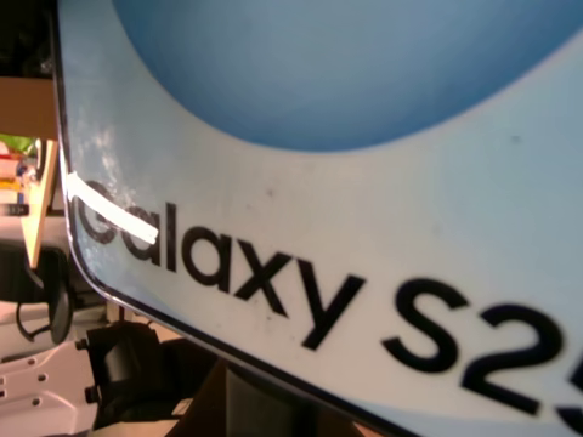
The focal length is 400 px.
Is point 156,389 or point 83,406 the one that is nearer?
point 83,406

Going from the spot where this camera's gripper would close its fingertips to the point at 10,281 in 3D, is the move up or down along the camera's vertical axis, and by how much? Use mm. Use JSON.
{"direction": "down", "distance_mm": 342}

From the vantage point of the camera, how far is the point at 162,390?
345 mm

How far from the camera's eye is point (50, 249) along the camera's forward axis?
230.6cm

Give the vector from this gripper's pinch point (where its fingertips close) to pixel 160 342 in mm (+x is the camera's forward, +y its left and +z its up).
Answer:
(284, 122, -88)

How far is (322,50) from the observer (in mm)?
35

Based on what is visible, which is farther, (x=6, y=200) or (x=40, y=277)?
(x=40, y=277)

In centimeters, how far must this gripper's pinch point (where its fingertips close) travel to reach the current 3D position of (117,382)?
28.8

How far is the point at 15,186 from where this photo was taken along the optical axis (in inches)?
76.17

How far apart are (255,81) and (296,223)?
0.015m

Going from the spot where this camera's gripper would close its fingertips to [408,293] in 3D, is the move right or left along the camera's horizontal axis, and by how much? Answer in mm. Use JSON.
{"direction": "right", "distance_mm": 16}

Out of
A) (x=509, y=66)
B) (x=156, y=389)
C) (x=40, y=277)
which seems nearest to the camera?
(x=509, y=66)

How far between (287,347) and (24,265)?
8.879 feet

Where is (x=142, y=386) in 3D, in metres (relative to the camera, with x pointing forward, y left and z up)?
(0.332, 0.129, -0.145)

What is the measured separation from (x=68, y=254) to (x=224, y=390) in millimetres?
2715

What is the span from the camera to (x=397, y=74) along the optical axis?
0.032m

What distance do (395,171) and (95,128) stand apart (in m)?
0.039

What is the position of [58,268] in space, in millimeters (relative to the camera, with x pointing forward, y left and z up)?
(2263, 1388, -301)

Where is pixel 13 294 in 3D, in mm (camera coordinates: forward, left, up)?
(2281, 1686, -462)

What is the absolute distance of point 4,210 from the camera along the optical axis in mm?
1938

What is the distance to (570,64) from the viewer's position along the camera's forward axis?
27 millimetres

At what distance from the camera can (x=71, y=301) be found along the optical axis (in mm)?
2228

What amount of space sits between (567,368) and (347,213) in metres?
0.021

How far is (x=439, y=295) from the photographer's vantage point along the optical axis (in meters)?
0.034

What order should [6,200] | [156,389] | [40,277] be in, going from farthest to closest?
[40,277]
[6,200]
[156,389]

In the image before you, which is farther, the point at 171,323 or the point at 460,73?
the point at 171,323

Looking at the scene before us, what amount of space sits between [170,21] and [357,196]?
0.090 feet
